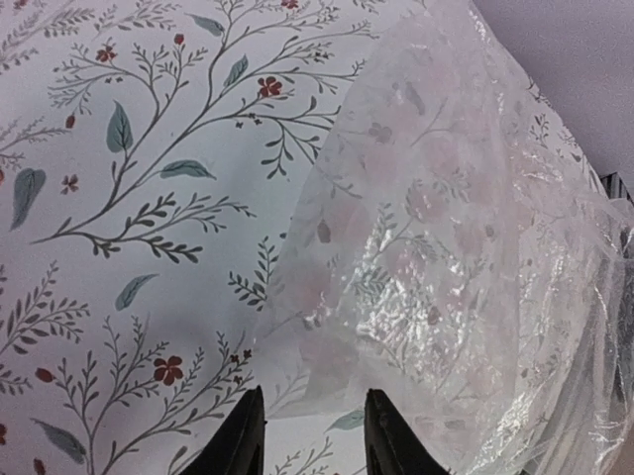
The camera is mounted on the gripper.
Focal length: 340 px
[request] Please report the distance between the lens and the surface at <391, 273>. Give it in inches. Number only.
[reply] 7.2
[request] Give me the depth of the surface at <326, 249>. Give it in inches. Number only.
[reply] 6.8
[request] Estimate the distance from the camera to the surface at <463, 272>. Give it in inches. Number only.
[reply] 7.9
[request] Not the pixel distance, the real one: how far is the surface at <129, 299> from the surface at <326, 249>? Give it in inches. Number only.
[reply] 3.9
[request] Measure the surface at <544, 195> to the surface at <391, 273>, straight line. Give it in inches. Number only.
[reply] 7.5
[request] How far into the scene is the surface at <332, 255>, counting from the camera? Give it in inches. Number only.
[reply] 6.8
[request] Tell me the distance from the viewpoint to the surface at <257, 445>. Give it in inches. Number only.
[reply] 3.1
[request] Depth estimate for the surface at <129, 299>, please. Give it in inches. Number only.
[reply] 5.3
